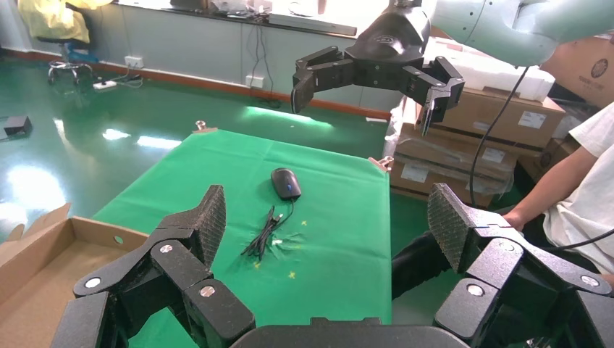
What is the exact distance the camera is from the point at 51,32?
8.654ft

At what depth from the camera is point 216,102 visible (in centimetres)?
287.9

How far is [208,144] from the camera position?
0.881 metres

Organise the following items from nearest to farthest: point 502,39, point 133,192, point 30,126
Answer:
point 502,39
point 133,192
point 30,126

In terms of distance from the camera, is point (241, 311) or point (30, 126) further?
point (30, 126)

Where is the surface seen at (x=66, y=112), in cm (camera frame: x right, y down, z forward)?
(-190.3, -51.3, 245.8)

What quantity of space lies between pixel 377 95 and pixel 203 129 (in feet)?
7.216

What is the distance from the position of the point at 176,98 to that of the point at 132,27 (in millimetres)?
828

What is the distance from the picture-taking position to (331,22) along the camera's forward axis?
258.3 centimetres

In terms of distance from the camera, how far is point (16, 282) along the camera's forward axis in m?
0.465

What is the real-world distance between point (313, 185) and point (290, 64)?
2.318 m

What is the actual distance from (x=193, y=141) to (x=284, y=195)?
1.148 ft

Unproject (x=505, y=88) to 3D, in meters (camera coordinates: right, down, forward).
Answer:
(0.987, -0.448, 1.558)

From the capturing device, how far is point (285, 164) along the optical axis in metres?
0.837

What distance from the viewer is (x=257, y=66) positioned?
290.5 centimetres

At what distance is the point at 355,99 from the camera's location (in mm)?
2910

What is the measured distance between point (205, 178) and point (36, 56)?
12.483ft

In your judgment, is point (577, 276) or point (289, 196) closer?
point (577, 276)

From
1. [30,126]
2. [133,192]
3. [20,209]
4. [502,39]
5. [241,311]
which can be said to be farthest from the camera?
[30,126]

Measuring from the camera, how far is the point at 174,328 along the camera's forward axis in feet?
1.476

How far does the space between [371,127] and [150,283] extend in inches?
107.36

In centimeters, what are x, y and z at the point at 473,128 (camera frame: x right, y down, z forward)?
(84.6, -25.2, 160.4)

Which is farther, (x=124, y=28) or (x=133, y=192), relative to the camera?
(x=124, y=28)
